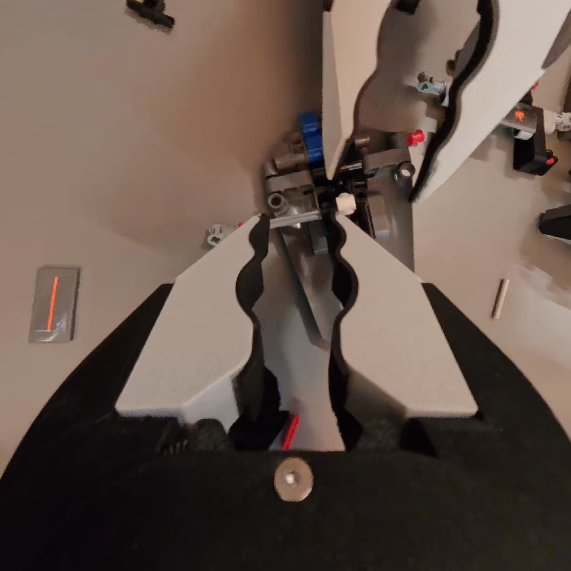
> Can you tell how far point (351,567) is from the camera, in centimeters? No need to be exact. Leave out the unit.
5
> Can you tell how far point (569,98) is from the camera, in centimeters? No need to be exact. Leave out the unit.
20
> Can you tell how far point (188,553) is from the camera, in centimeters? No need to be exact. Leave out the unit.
5
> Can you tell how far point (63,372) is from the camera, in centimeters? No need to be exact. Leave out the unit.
16
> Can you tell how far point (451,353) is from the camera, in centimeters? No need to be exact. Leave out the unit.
7
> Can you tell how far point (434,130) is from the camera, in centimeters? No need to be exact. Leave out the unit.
19
